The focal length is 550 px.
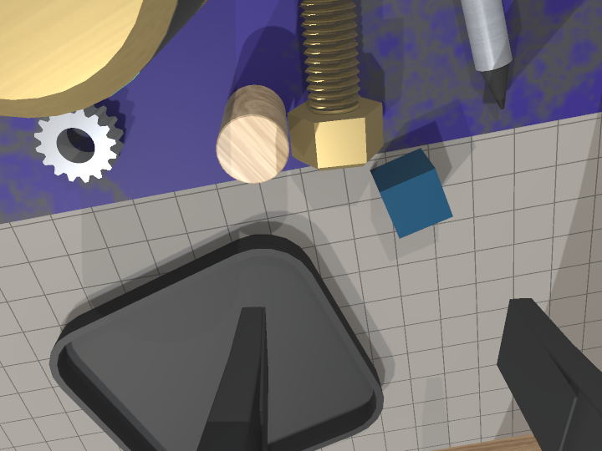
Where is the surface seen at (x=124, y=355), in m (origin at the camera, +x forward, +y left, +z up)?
(0.273, 0.088, -0.065)

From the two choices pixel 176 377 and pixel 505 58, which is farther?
pixel 176 377

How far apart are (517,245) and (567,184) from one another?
3.6 cm

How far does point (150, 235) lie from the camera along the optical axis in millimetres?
246

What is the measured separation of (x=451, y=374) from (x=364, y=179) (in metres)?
0.13

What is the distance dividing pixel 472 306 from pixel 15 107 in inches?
9.31

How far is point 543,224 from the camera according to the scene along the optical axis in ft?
0.83

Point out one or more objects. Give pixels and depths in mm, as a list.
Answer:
- gear (73, 156): 219 mm
- cylinder (253, 135): 183 mm
- block (411, 193): 217 mm
- tray (188, 343): 272 mm
- bolt (334, 93): 196 mm

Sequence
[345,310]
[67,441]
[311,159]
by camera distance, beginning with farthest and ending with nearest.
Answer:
[67,441] → [345,310] → [311,159]

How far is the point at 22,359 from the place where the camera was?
275 millimetres

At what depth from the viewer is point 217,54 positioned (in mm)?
211

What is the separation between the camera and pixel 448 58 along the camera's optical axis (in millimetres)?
216

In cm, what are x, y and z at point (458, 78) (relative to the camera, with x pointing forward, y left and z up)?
(22.0, -6.3, 5.9)

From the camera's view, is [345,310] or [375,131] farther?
[345,310]

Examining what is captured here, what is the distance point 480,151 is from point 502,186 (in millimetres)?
21

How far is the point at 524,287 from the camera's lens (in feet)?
0.89

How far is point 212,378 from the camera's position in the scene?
0.28 m

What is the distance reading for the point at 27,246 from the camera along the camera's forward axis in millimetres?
245
